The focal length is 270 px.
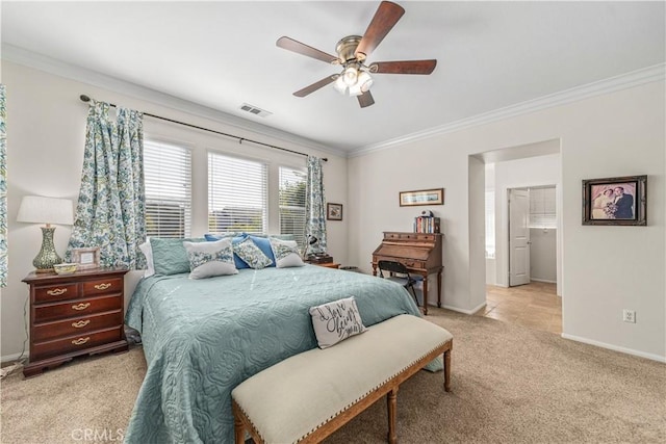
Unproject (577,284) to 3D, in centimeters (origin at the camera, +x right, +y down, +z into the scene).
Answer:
(260, 67, 286)

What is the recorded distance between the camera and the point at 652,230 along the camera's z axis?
2.48 meters

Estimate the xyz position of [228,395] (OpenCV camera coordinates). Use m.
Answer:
(-0.52, 0.86, 1.33)

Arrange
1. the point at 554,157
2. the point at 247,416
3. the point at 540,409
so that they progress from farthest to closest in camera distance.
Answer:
the point at 554,157 → the point at 540,409 → the point at 247,416

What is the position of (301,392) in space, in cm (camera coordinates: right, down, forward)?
(-14, 77, 121)

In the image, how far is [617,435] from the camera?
156 centimetres

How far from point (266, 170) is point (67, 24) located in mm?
2434

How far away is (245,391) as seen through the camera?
126 centimetres

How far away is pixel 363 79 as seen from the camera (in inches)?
80.8

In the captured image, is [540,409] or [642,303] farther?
[642,303]

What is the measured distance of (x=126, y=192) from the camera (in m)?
2.73

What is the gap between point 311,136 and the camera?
14.6 feet

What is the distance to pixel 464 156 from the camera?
375 centimetres

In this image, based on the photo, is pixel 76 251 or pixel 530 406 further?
pixel 76 251

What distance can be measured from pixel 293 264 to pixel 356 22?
2.42 m

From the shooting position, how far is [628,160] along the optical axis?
2.60 m

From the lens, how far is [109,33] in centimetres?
207

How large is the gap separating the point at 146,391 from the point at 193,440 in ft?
1.17

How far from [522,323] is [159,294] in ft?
13.0

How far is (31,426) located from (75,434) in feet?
1.04

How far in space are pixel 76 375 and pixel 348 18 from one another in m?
3.38

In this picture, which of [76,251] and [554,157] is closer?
[76,251]

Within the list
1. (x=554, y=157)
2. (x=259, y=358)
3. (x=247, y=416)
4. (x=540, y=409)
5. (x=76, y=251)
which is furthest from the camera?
(x=554, y=157)
